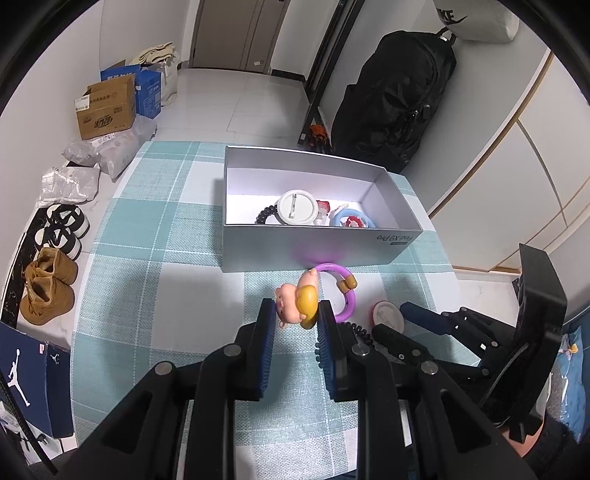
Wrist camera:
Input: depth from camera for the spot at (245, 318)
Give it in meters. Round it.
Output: 0.17 m.
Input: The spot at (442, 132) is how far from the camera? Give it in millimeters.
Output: 396 mm.
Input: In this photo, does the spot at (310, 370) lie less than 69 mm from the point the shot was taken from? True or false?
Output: False.
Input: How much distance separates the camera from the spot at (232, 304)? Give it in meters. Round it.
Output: 0.17 m.
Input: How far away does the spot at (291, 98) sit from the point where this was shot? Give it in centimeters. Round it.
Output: 152 cm.
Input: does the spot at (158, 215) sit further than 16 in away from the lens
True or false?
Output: False.
